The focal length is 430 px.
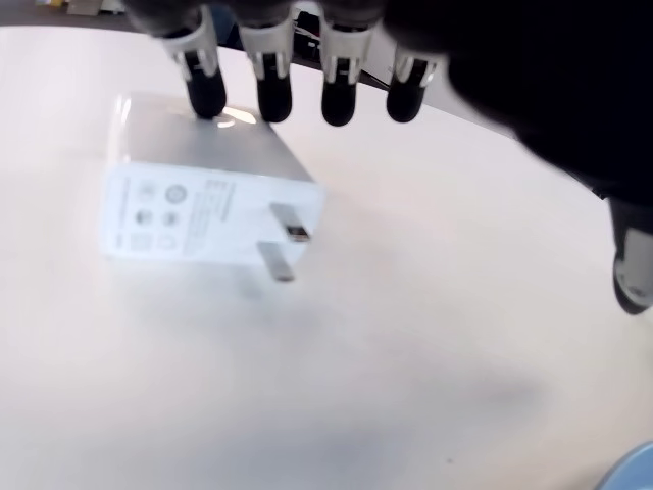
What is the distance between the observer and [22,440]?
0.069 m

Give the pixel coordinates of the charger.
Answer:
[199, 209]
